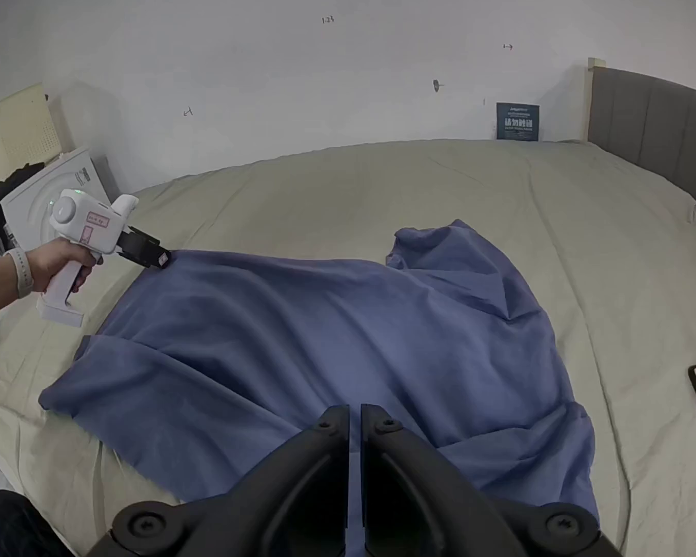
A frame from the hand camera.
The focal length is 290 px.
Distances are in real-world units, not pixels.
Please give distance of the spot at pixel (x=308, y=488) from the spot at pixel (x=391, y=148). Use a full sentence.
The distance from the spot at pixel (x=308, y=488) to the spot at pixel (x=391, y=148) is 0.878 m.
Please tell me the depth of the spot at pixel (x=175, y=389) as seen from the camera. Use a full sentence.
Measured from the camera, the spot at pixel (x=175, y=389) is 0.257 m away.
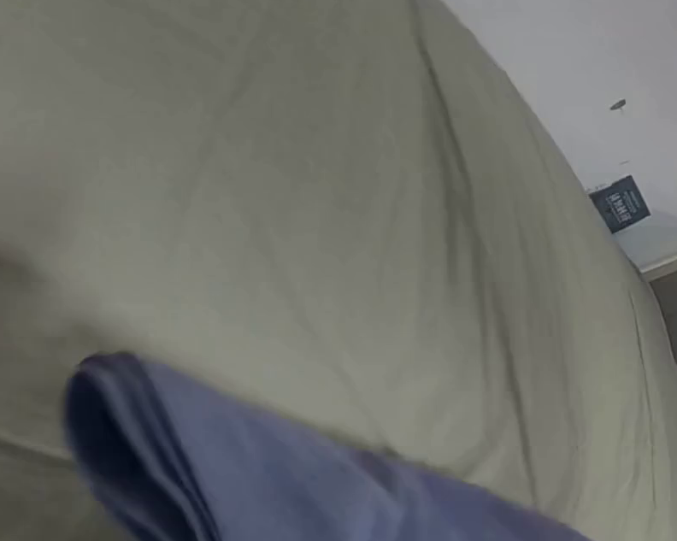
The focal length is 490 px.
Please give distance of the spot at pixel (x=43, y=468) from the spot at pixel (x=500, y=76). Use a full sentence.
The distance from the spot at pixel (x=43, y=468) to the spot at pixel (x=500, y=76) is 0.974 m.
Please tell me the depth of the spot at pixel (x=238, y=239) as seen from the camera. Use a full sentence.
Measured from the camera, the spot at pixel (x=238, y=239) is 0.205 m away.
